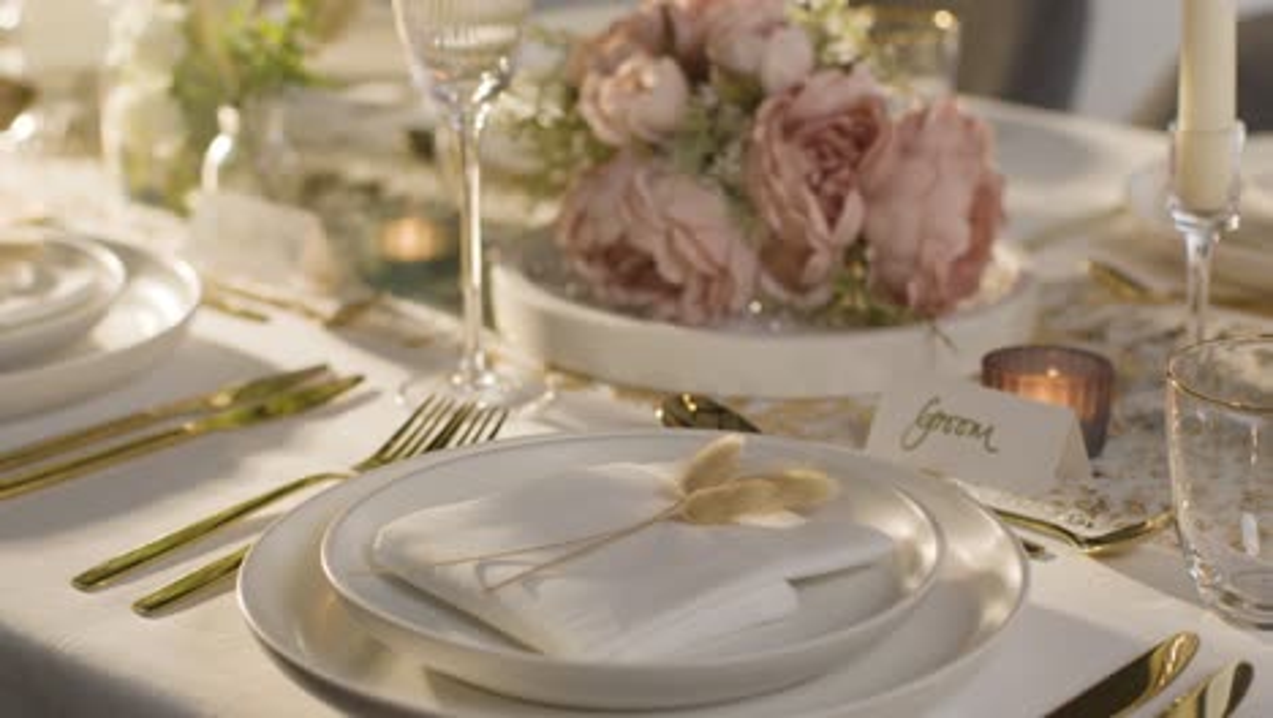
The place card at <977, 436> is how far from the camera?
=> 1166 mm
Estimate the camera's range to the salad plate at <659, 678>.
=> 919 mm
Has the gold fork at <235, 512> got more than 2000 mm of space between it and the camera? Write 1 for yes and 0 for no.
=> 0
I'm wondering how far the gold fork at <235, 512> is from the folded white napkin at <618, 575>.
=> 217 mm
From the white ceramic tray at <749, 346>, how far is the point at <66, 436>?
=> 283 mm
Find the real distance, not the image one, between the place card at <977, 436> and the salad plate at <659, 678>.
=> 285 mm
